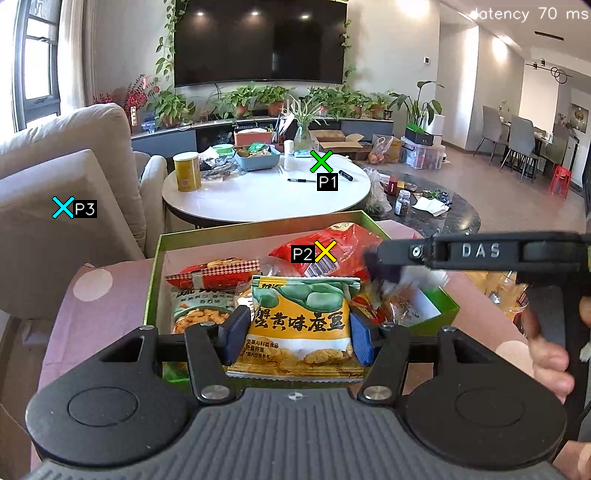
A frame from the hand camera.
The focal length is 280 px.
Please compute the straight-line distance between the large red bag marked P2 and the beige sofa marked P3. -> 15.4 inches.
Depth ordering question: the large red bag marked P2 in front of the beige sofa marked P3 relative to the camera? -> Yes.
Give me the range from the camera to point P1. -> 43.9 inches.
